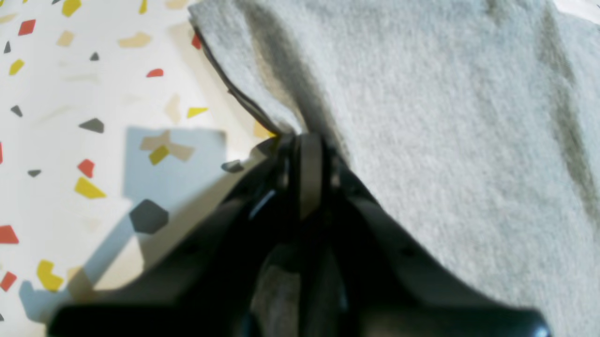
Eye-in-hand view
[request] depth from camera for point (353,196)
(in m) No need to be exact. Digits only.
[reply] 0.09
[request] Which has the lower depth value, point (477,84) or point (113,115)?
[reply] point (113,115)
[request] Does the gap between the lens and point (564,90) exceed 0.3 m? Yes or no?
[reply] No
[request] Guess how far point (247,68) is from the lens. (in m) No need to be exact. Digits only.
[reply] 0.12
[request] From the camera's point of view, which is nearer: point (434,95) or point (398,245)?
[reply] point (398,245)
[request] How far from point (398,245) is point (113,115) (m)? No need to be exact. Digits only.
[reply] 0.12
